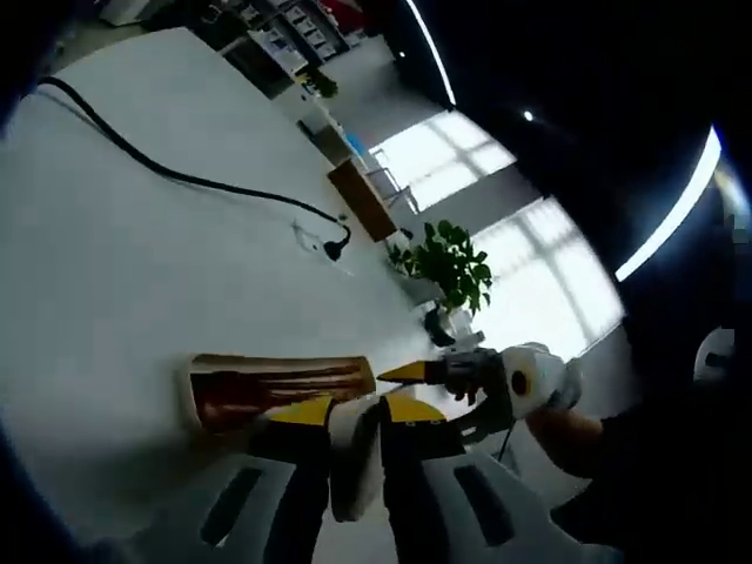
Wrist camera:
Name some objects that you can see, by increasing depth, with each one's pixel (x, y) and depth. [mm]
- green potted plant: [447, 257], 932 mm
- green potted plant: [314, 78], 2300 mm

